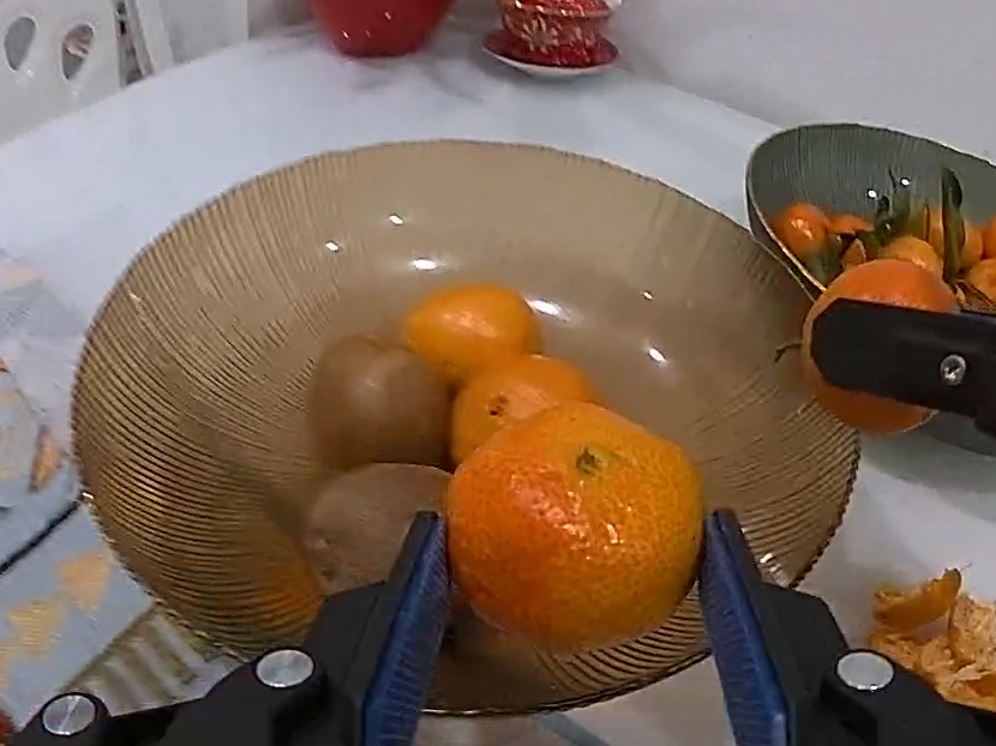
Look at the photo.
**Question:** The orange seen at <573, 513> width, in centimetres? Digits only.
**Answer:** 4.1

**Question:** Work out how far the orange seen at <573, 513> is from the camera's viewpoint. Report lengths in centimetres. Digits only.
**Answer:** 11.0

